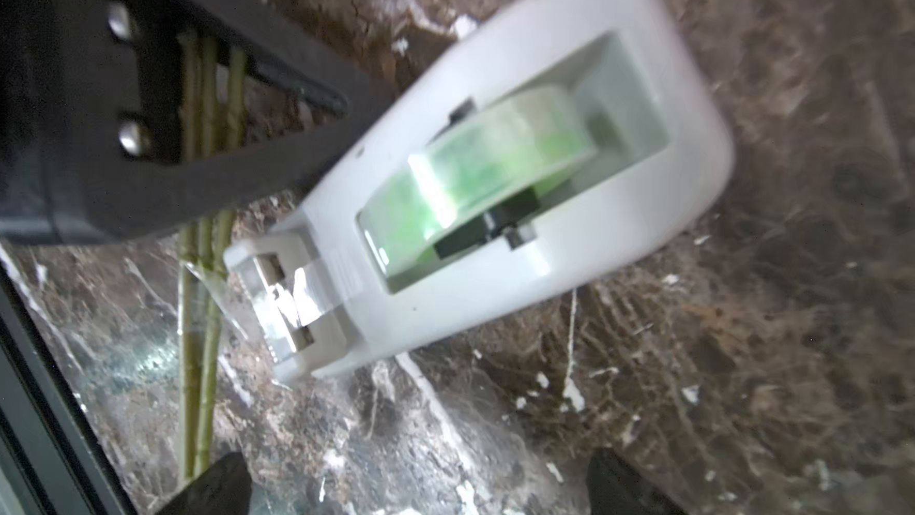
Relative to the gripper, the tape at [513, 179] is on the right.
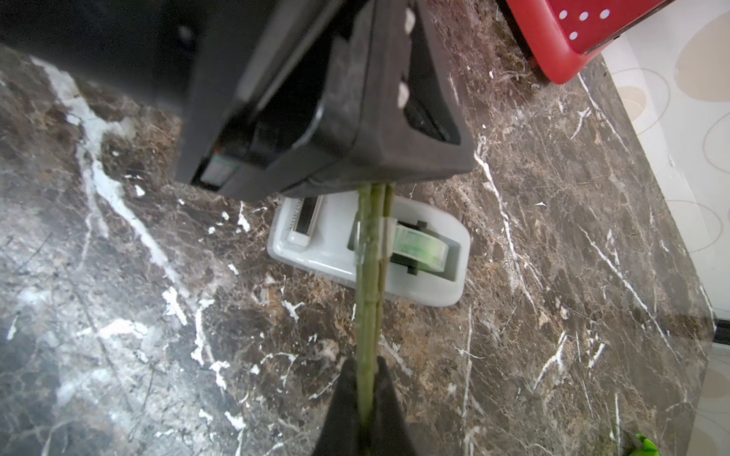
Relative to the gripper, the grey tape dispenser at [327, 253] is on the left.
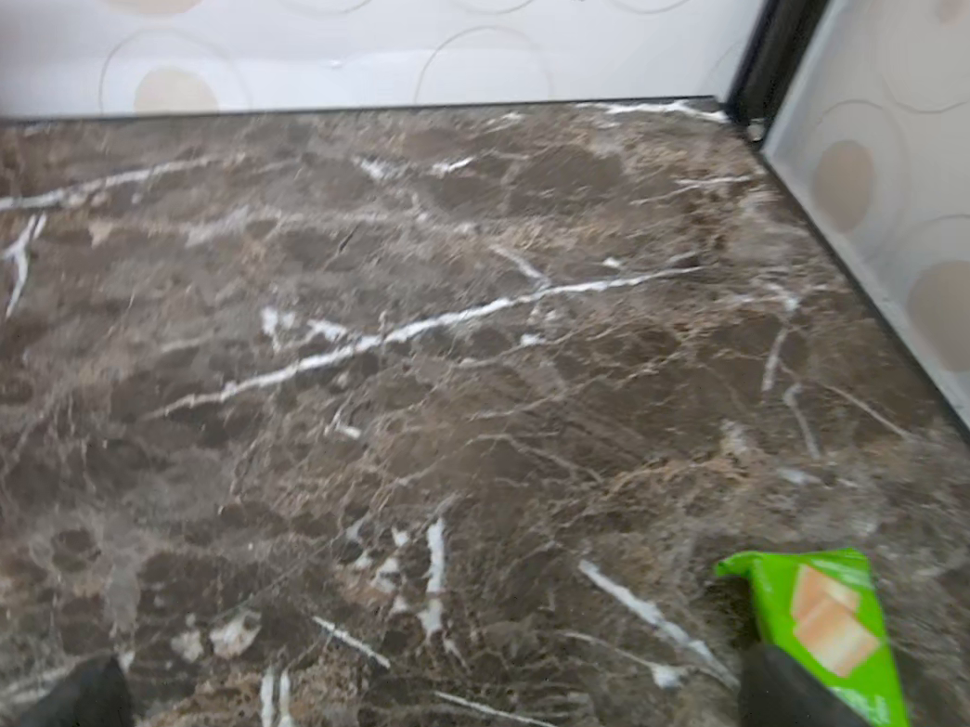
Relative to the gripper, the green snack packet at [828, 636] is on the right.
